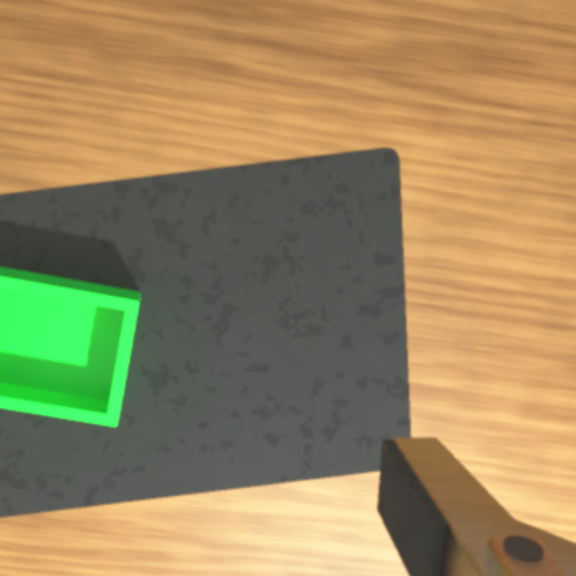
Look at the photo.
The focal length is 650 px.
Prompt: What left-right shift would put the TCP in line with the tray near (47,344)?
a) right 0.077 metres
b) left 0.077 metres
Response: b) left 0.077 metres

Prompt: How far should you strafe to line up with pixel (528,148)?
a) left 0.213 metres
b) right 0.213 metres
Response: b) right 0.213 metres

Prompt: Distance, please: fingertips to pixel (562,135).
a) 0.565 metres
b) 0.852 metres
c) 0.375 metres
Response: c) 0.375 metres

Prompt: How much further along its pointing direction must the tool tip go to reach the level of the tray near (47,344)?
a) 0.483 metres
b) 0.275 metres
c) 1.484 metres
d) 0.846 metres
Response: b) 0.275 metres

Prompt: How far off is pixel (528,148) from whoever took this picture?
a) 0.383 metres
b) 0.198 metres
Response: a) 0.383 metres

